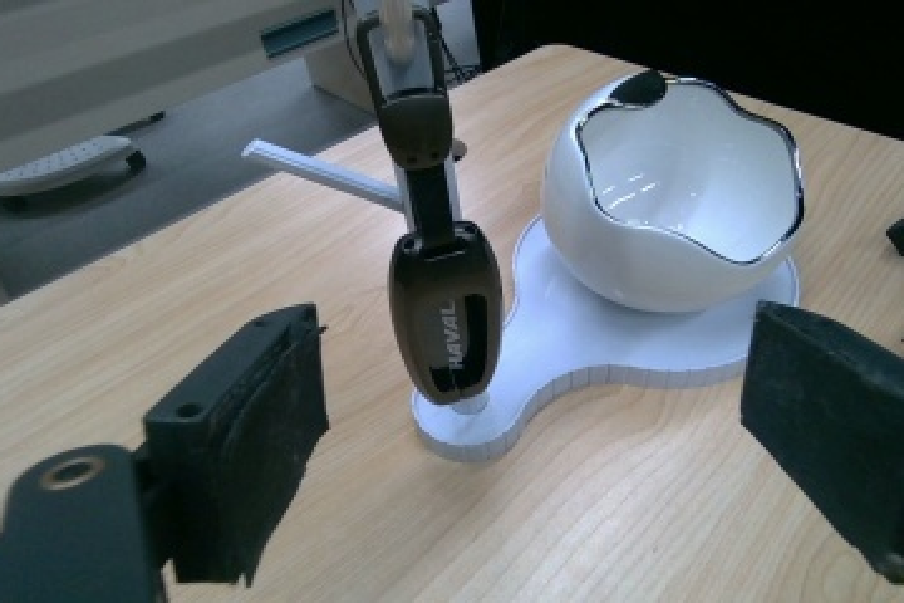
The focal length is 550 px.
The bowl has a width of 123 millimeters.
